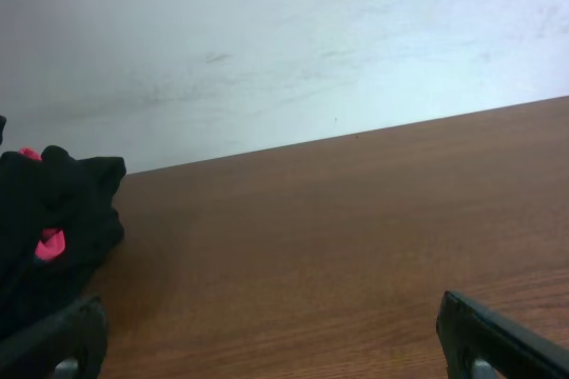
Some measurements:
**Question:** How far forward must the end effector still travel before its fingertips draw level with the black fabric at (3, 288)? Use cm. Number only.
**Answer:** 11.5

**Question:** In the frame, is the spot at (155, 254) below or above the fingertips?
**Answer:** above

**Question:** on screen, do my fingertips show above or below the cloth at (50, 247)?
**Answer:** below

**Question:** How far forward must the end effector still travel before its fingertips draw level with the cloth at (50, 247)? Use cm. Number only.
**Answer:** 17.5

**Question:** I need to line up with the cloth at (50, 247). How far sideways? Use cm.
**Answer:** left by 19.8

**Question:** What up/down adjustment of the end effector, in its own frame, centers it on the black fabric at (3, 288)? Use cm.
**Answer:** down by 9.8

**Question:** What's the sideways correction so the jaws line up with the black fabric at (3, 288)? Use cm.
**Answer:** left by 19.4

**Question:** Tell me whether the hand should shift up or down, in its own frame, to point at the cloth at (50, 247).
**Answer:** down

